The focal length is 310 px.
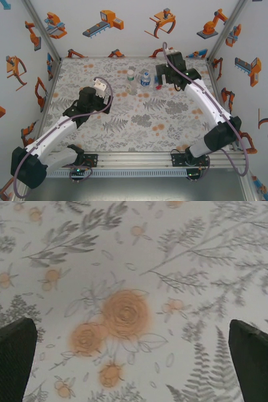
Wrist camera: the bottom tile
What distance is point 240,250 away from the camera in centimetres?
28.3

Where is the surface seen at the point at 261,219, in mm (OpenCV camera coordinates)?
(116, -74, 283)

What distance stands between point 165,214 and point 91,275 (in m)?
0.089

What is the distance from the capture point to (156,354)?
0.285 meters

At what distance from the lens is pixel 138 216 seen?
0.953 ft

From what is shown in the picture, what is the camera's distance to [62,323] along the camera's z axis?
0.291 metres

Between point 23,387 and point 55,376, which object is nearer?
point 23,387

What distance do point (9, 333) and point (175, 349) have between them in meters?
0.186

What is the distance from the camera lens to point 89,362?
0.946 ft

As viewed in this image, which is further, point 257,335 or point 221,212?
point 221,212

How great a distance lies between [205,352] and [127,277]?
0.320ft

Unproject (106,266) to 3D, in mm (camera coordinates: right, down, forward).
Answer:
(-26, -33, 291)

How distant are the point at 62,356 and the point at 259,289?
7.43 inches

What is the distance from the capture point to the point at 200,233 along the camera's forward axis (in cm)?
28.6

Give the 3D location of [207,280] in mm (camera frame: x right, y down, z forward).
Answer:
(67, -19, 284)

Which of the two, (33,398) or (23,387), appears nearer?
(23,387)

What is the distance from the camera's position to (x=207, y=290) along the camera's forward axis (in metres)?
0.284

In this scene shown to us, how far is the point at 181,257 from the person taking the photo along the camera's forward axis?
0.940 feet

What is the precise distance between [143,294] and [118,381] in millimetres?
82

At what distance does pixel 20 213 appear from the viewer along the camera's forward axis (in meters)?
0.298

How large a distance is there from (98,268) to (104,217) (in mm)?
49
